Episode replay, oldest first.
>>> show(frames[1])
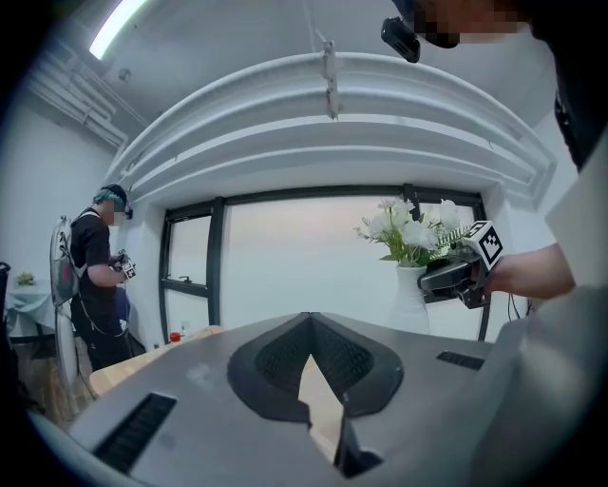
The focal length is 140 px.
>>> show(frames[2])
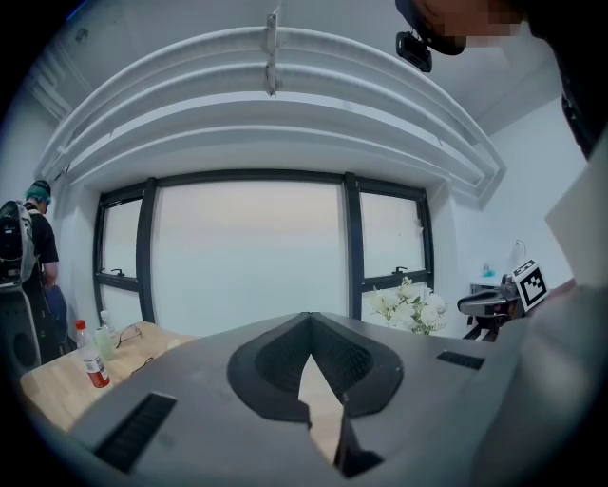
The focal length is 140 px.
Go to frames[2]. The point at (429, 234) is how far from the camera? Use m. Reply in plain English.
As far as I can tell, the point at (429, 234) is 1.208 meters from the camera.
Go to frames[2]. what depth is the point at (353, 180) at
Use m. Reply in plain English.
Seen from the camera, the point at (353, 180) lies at a depth of 1.063 meters.
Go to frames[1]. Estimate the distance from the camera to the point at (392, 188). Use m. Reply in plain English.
The point at (392, 188) sits 1.020 meters from the camera.
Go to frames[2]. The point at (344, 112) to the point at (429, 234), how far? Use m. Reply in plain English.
A string stretched from the point at (344, 112) to the point at (429, 234) would measure 1.352 meters.
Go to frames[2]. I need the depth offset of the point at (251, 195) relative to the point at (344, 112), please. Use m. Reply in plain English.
The depth of the point at (251, 195) exceeds that of the point at (344, 112) by 0.295 meters.
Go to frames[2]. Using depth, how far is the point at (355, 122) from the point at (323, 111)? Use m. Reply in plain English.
The real-world distance between the point at (355, 122) and the point at (323, 111) is approximately 0.229 meters.
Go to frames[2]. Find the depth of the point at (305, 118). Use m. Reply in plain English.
The photo places the point at (305, 118) at a depth of 0.740 meters.
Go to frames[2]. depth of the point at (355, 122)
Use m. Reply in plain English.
The distance from the camera to the point at (355, 122) is 0.762 meters.
